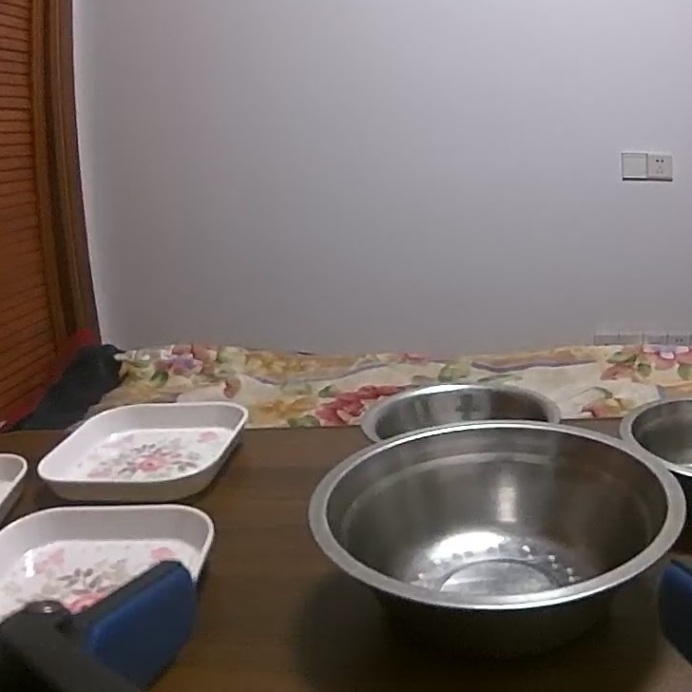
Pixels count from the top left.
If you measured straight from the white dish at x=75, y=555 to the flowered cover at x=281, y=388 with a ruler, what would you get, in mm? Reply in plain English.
Straight-line distance, the white dish at x=75, y=555 to the flowered cover at x=281, y=388: 1100 mm.
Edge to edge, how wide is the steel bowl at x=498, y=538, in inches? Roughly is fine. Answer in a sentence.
The steel bowl at x=498, y=538 has a width of 6 in.
